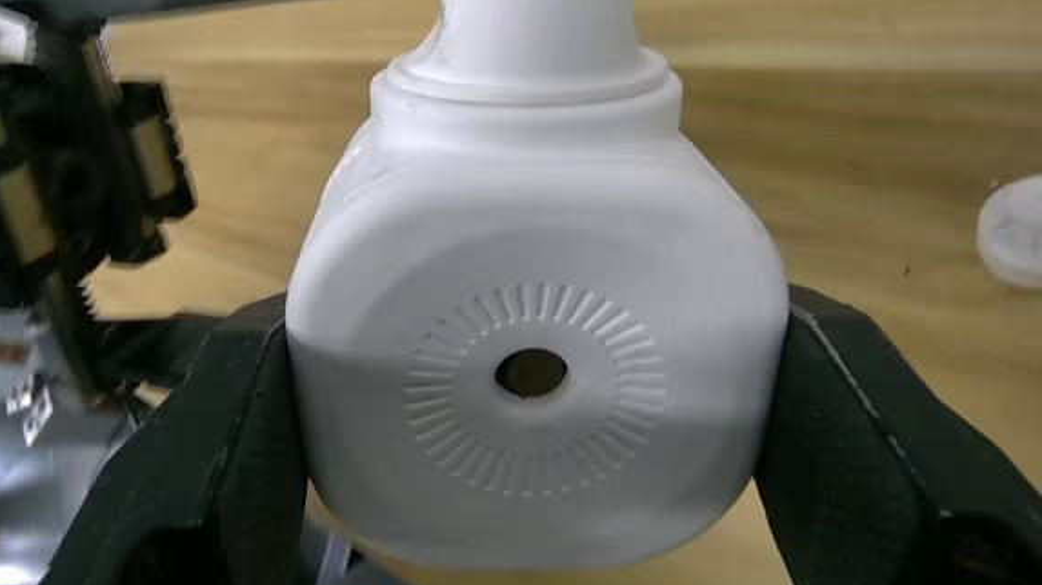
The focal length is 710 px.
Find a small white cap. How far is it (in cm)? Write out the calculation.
Position in the image: (1017, 231)
Edge pixels: (1009, 182), (1009, 284)
Size in pixels = 284 - 182 = 102 px
True size ≈ 3.1 cm
Distance = focal length · true size / size in pixels = 710 · 3.1 / 102 = 21.6 cm
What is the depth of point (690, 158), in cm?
7.9
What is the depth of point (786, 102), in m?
0.266
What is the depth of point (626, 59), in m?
0.078
